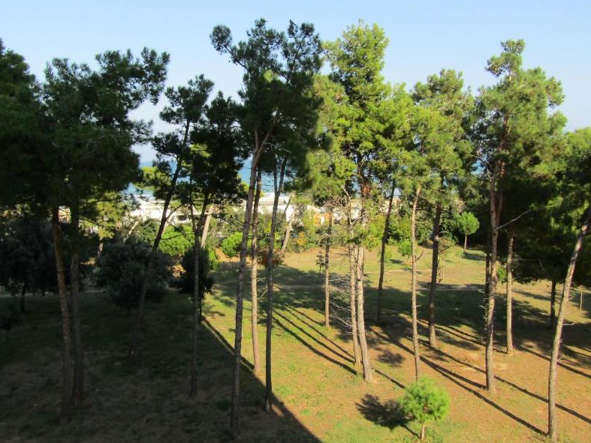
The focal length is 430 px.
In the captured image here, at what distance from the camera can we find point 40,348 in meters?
22.2

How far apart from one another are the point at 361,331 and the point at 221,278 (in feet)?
82.2

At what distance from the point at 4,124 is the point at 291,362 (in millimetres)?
15887

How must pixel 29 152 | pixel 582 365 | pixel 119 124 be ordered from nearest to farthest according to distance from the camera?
pixel 29 152 < pixel 119 124 < pixel 582 365

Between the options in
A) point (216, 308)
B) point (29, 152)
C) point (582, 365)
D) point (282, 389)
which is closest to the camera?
point (29, 152)

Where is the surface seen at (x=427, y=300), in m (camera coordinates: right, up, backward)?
(10.61, -6.31, -34.85)

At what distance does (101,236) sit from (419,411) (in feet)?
98.7

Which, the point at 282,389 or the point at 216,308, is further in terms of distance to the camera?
the point at 216,308

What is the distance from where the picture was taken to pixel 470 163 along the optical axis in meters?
18.9

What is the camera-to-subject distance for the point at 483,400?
17980 mm

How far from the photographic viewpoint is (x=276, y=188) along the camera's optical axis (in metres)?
16.5

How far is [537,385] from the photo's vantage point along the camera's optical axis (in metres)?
19.6

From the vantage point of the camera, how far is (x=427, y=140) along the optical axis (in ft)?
55.5

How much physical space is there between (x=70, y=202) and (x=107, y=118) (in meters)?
3.24

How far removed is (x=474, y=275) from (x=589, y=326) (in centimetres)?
1707

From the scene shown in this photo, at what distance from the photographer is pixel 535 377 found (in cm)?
2051

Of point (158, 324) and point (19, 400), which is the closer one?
point (19, 400)

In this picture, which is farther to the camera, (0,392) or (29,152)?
(0,392)

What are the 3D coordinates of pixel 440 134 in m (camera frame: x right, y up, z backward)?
(5.72, 3.44, -16.83)

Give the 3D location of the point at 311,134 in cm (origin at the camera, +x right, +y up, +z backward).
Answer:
(57, 317, -1544)

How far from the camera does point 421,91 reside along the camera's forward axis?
820 inches

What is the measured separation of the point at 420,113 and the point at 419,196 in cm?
343

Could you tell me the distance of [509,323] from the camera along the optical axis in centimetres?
2343
